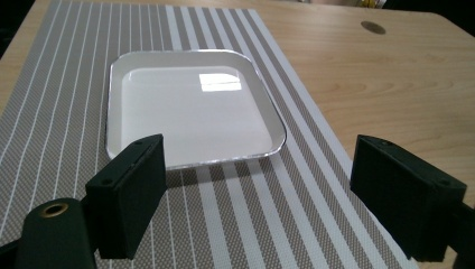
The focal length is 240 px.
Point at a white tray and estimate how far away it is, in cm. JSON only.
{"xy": [188, 95], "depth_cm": 25.7}
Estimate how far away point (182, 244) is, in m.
0.166
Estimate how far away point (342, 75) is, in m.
0.334
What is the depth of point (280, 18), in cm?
41.3
